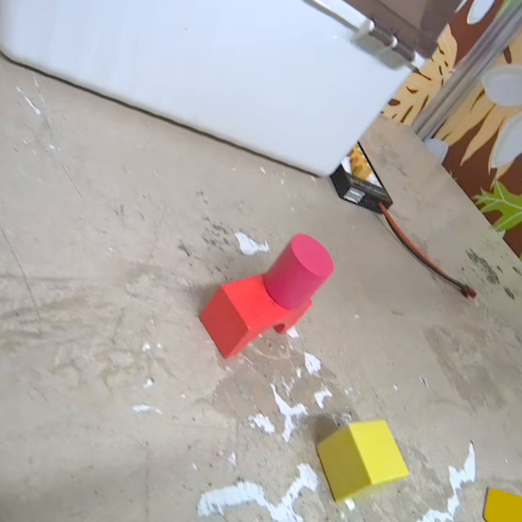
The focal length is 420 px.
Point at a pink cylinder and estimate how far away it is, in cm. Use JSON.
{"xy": [302, 267], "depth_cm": 22.6}
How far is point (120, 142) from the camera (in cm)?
30.8
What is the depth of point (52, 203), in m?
0.241
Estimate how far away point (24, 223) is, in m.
0.225
